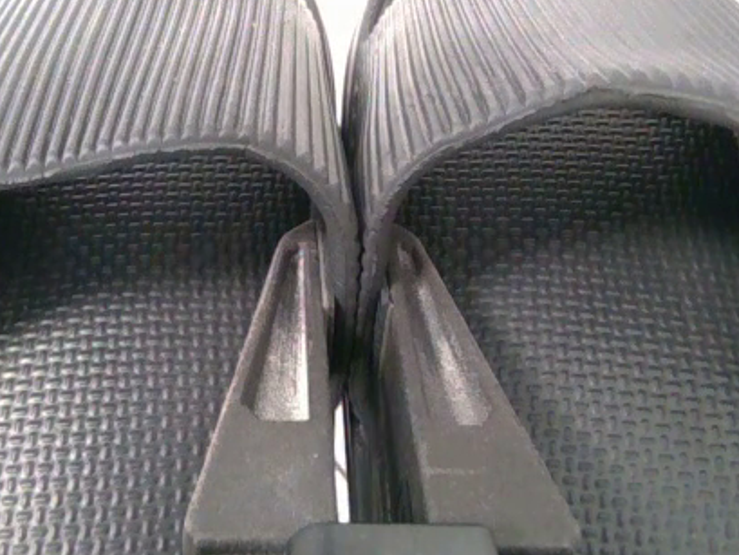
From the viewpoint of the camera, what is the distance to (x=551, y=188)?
0.13m

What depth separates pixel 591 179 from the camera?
0.436 feet

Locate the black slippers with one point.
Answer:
[183, 147]

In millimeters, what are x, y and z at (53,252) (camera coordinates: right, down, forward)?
(-65, -5, 115)

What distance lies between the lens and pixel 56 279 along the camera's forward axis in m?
0.11

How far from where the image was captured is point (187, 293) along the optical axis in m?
0.11

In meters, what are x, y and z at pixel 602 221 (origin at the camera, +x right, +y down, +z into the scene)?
(0.049, -0.012, 0.131)

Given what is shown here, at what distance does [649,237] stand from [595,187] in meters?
0.01

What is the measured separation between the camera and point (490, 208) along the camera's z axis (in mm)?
130

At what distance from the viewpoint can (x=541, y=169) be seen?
0.13 metres

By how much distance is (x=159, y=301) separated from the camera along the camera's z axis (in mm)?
109

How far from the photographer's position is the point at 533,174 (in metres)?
0.13
